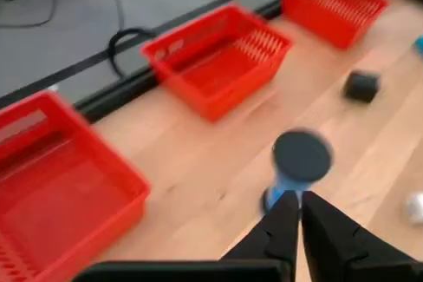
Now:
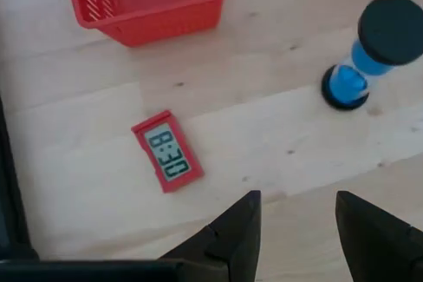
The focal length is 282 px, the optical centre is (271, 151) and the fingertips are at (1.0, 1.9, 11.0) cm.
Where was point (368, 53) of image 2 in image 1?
[287, 175]
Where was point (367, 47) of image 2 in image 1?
[285, 171]
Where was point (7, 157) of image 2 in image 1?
out of view
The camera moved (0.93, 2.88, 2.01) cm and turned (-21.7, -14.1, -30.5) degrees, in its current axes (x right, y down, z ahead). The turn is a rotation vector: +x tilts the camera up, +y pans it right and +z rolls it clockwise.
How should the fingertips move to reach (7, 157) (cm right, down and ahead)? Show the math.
In image 1: out of view, so can't triangulate
Depth: about 22.3 cm
Right of the camera: about -21.2 cm
Down from the camera: about 0.5 cm
From the fingertips = (right, down, depth) - fingertips = (-21.2, 0.5, 22.3) - (1.0, 1.9, 11.0) = (-22.2, -1.4, 11.3) cm
Between the fingers? no
